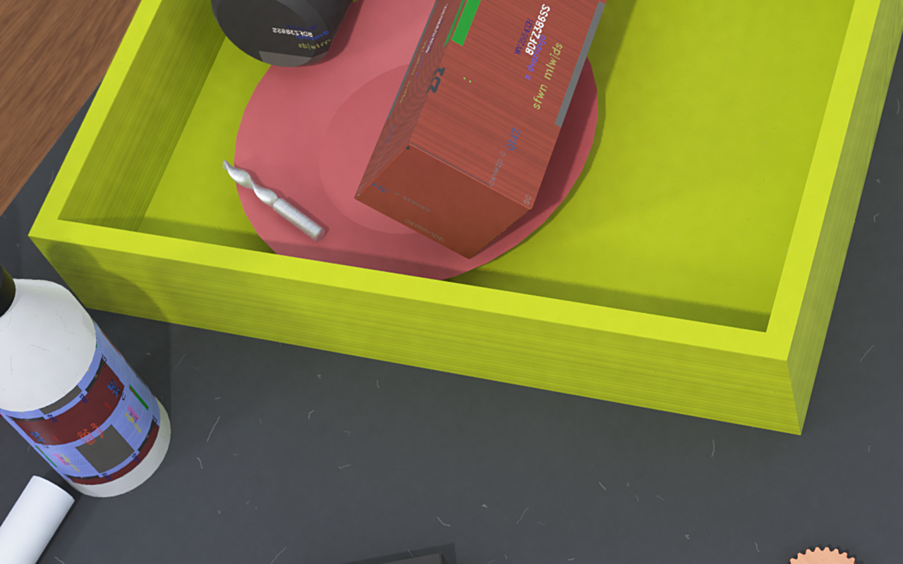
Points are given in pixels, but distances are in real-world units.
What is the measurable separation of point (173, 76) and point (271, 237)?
12.8 cm

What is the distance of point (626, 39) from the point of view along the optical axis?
102.4cm

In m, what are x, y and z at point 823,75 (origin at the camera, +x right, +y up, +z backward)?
(0.197, 0.110, -0.979)

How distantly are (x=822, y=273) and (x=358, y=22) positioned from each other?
329 millimetres

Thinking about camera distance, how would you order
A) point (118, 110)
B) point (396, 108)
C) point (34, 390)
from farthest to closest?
point (118, 110) → point (396, 108) → point (34, 390)

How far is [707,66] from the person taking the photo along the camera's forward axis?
3.282ft

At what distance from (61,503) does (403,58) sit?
314mm

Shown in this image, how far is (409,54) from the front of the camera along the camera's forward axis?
1048 mm

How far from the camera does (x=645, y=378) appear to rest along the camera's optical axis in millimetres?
877

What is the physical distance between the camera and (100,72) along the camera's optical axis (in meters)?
2.059

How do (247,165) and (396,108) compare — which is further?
(247,165)

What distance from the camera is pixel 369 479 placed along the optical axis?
36.34 inches

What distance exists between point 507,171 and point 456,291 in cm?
6.3

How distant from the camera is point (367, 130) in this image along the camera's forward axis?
3.378ft

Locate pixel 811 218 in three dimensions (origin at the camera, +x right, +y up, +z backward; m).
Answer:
(0.166, 0.029, -0.851)

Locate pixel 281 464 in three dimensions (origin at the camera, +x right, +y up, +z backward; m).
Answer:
(-0.086, -0.093, -0.940)

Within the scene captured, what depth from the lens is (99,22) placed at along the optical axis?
2.099 meters

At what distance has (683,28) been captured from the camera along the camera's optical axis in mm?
1018

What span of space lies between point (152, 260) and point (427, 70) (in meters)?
0.171

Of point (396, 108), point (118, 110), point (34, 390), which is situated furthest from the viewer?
point (118, 110)

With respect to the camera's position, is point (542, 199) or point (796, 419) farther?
point (542, 199)

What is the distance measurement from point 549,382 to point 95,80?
4.109ft

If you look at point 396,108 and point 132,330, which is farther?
point 132,330
